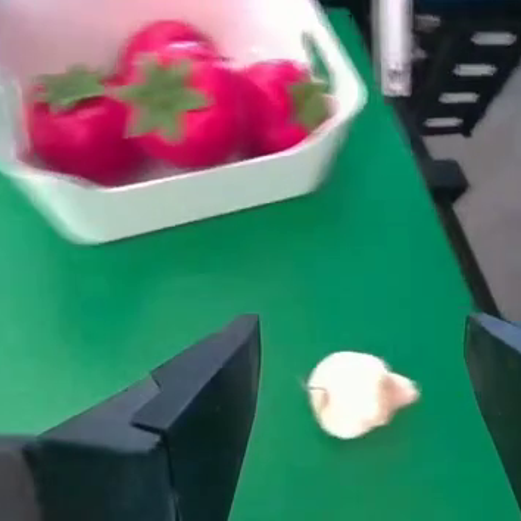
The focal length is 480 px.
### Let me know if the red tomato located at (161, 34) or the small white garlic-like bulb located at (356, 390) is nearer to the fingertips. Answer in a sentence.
The small white garlic-like bulb — that one's closer.

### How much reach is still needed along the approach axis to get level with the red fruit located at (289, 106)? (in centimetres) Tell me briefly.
Still 20.0 centimeters.

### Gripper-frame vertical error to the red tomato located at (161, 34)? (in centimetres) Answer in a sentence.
The up/down offset of the red tomato located at (161, 34) from the tool axis, in the gripper's frame, is 8.9 centimeters up.

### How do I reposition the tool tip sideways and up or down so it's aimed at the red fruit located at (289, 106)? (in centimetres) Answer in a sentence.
Move 2.9 centimeters to the left and 4.5 centimeters up.

